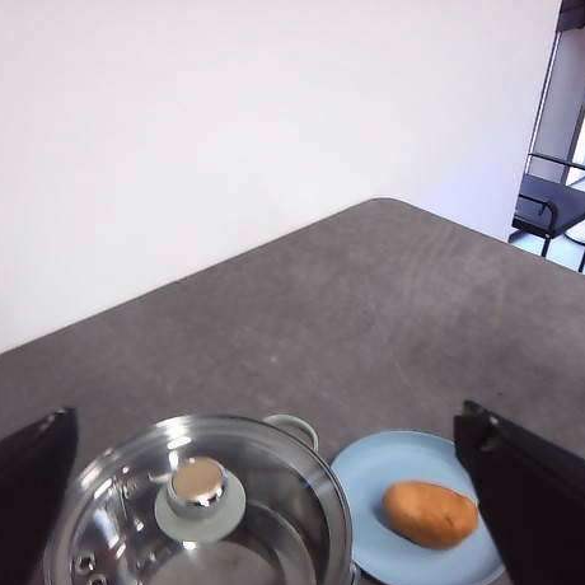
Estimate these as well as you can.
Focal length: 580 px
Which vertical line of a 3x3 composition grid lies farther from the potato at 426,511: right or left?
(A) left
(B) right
A
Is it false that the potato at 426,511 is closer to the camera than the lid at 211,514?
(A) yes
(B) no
B
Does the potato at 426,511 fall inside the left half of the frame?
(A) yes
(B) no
B
